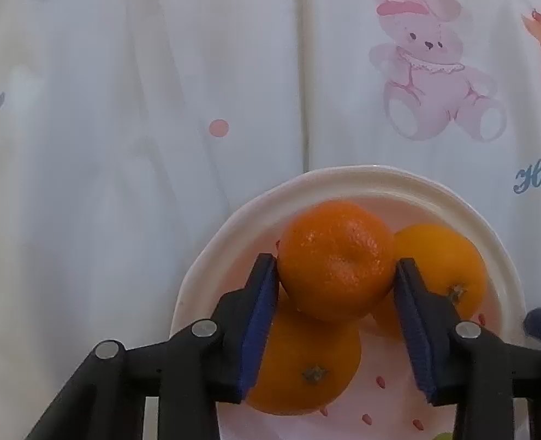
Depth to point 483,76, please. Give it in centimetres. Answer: Approximately 19.8 centimetres
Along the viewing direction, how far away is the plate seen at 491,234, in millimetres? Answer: Approximately 164 millimetres
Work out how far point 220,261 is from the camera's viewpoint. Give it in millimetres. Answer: Approximately 152 millimetres
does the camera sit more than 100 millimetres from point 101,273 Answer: Yes
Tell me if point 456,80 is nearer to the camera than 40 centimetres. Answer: Yes
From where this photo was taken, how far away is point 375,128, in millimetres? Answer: Approximately 185 millimetres
